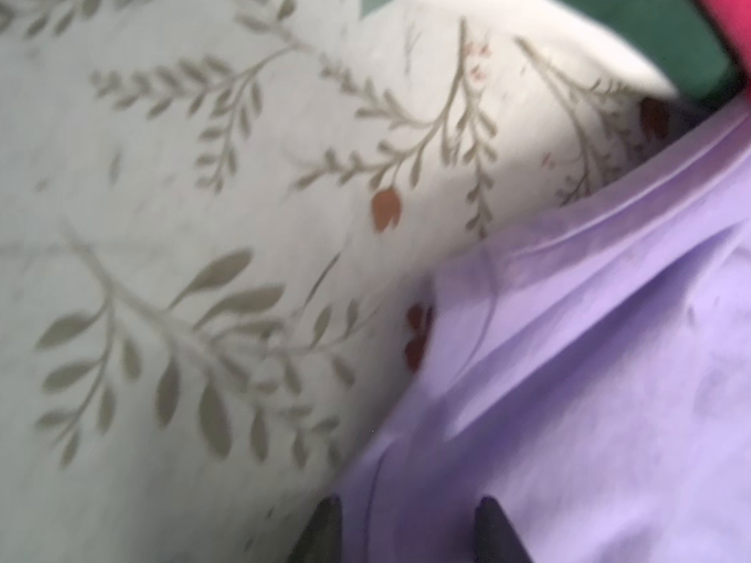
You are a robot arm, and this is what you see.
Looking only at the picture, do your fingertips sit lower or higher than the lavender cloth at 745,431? In the picture, the fingertips appear lower than the lavender cloth at 745,431.
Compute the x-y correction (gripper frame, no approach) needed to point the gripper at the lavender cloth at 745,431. You'd move 11.8 centimeters right and 2.7 centimeters down.
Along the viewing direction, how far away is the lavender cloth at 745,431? Maybe 15.2 centimeters.
